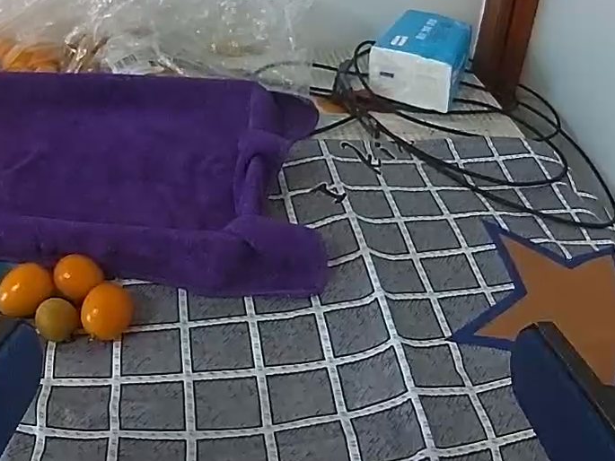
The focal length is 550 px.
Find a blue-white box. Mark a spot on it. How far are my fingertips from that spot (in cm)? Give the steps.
Where the fingertips would meet: pixel (282, 316), depth ≈ 12.9 cm
Blue-white box: pixel (424, 60), depth ≈ 53.4 cm
Ahead = object depth - fingertip depth = 53.4 - 12.9 = 40.5 cm
Right of the fingertips ≈ 14.6 cm
Down from the fingertips ≈ -14.0 cm
Distance = sqrt(ahead^2 + right^2 + down^2) = sqrt(40.5^2 + 14.6^2 + (-14.0)^2) = 45.3 cm
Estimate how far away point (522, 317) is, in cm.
34.2
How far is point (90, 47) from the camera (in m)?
0.543
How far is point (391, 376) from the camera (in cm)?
29.8
